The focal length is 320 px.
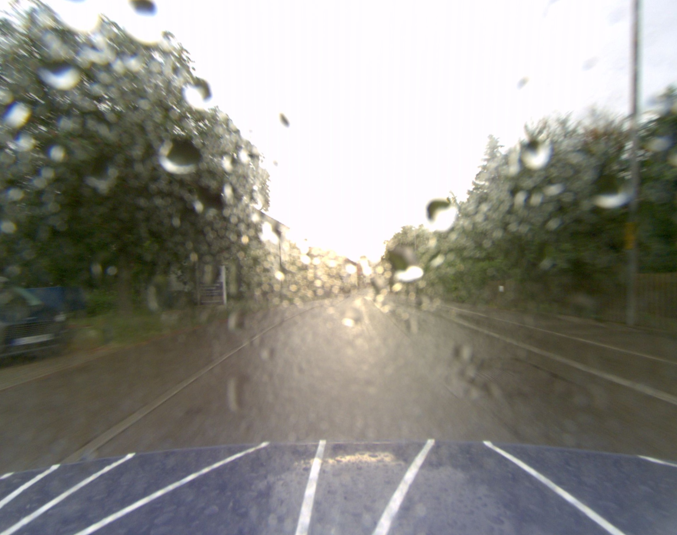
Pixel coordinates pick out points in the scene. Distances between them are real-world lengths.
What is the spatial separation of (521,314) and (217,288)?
12341mm

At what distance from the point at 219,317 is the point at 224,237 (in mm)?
3774

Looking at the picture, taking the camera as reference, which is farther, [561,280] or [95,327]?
[561,280]

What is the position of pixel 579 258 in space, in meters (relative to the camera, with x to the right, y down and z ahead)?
(5.82, -0.22, 8.08)

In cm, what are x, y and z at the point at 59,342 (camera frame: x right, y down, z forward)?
(-539, 143, 584)

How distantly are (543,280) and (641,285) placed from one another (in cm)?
377

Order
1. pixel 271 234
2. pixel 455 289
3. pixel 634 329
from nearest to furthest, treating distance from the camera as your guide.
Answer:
pixel 634 329 → pixel 455 289 → pixel 271 234

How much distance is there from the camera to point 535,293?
11883 mm

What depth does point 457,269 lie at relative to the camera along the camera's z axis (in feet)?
67.7

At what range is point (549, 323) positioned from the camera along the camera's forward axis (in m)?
10.7

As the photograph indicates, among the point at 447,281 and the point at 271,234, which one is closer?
the point at 447,281

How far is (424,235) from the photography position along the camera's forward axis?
7237cm

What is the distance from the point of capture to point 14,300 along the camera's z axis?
6.27 meters

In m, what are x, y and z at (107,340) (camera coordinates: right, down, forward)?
(-5.22, 1.65, 6.90)

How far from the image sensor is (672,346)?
6.71 meters

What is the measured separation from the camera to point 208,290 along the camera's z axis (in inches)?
529

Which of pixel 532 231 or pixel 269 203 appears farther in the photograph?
pixel 269 203

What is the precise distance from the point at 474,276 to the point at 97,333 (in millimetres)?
16400

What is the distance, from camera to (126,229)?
9736 mm

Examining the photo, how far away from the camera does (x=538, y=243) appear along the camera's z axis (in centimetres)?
905

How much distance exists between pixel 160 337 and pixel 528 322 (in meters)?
11.6

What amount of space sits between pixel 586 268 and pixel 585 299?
160 cm

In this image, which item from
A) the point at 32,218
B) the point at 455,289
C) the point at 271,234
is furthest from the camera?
the point at 271,234
